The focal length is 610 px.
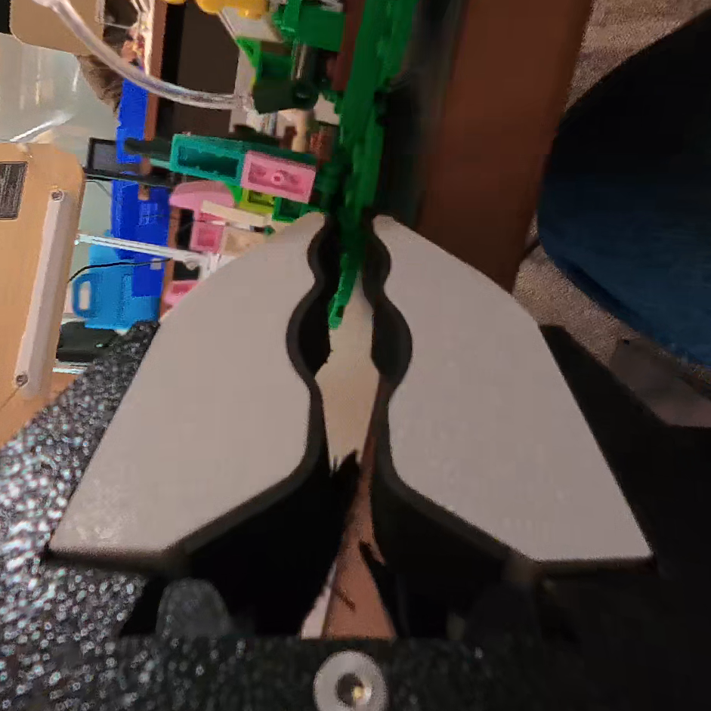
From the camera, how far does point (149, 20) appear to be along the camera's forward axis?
177.7 centimetres

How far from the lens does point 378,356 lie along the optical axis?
0.346ft

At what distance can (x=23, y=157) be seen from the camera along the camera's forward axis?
0.626 metres

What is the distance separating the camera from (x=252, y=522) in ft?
0.230

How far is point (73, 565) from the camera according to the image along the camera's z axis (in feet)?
0.216

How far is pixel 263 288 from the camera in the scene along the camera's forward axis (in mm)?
102

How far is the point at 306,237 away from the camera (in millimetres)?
113

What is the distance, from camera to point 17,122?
143.55 inches

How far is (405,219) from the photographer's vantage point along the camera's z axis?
0.494 feet
